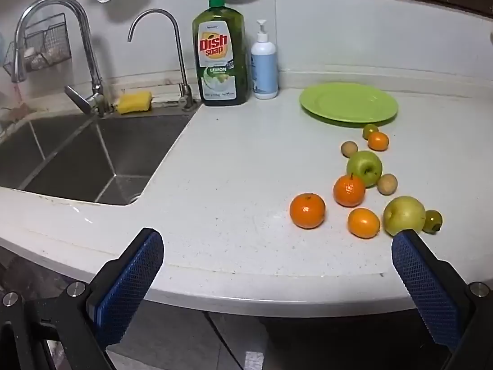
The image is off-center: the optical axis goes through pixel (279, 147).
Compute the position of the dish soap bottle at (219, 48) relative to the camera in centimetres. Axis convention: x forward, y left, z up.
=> [55.3, 12.3, 22.0]
